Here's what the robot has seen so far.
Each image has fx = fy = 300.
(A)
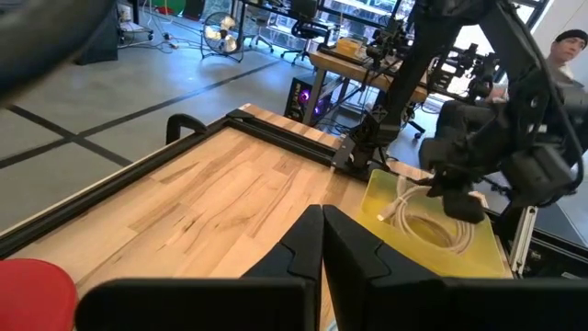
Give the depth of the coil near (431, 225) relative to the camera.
about 0.63 m
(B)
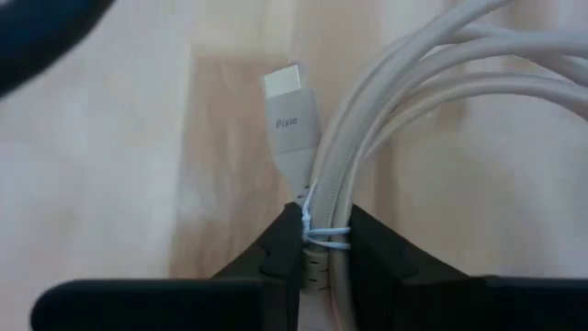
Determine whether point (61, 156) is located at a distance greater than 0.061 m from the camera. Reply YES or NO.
YES
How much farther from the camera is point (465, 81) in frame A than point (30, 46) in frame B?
1.84 m
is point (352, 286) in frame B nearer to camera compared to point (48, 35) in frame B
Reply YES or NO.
YES
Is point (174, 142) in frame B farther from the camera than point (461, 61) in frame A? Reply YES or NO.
NO
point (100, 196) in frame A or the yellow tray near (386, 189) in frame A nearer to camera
point (100, 196) in frame A
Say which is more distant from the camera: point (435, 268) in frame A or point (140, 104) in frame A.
point (140, 104) in frame A
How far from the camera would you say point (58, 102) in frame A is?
about 2.31 m
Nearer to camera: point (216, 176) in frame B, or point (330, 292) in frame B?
point (330, 292) in frame B
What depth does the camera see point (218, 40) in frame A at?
about 4.30 m
